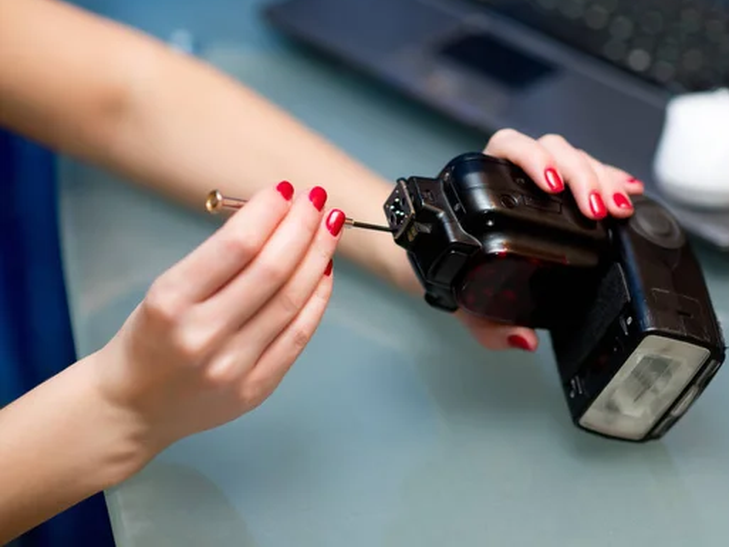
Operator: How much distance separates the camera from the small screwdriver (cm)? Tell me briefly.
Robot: It's roughly 61.6 centimeters from the lens.
